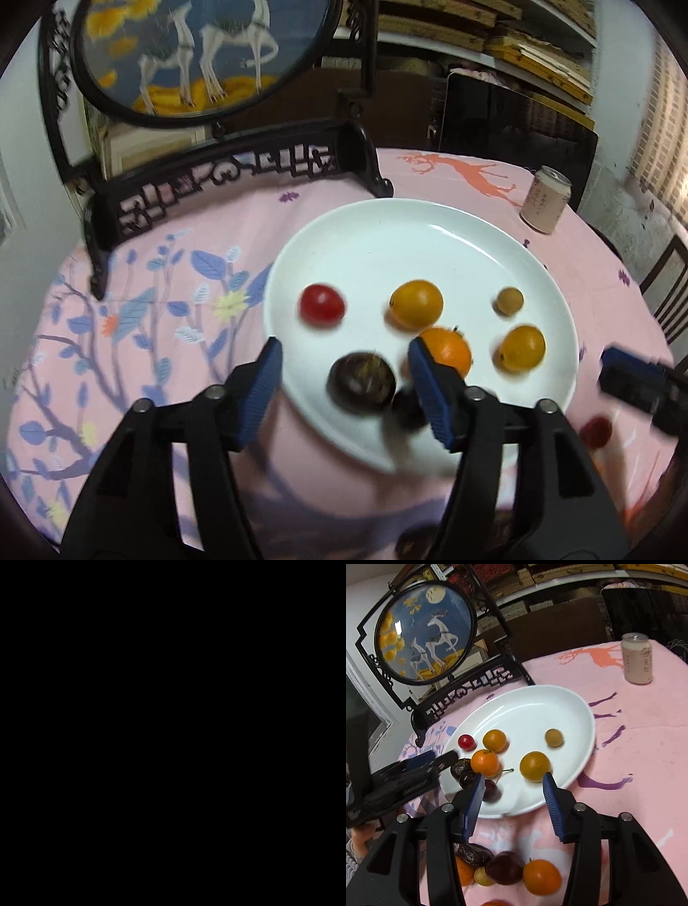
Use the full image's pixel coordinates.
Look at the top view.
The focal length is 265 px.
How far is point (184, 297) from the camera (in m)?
0.203
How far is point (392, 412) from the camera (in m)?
0.130
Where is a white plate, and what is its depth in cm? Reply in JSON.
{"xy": [387, 232], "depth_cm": 26.1}
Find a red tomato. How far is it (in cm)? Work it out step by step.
Location: (320, 304)
Edges: (298, 306), (345, 306)
Apparent span = 345 - 298 = 47 px
True span ≈ 3.1 cm
Depth = focal length * true span / apparent span = 265 * 3.1 / 47 = 17.5 cm
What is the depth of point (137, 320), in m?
0.184
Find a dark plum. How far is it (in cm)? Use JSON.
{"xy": [361, 382], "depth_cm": 13.4}
